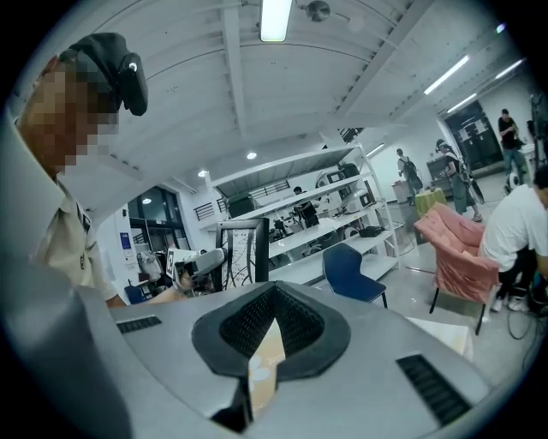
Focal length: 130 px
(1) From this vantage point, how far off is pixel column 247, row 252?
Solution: 19 centimeters
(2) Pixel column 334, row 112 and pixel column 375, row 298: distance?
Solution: 266 centimeters
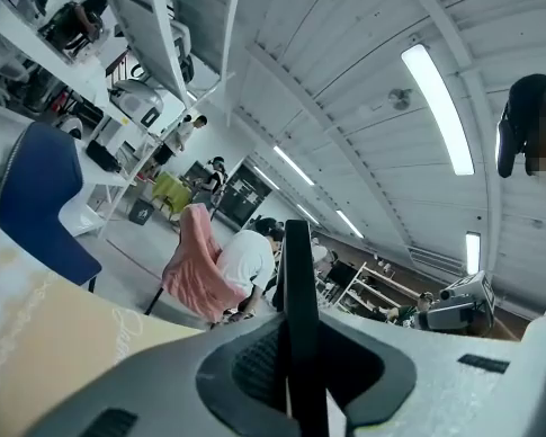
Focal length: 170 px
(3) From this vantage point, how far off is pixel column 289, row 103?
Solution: 220 centimeters
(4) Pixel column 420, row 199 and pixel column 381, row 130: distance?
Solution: 115 centimeters
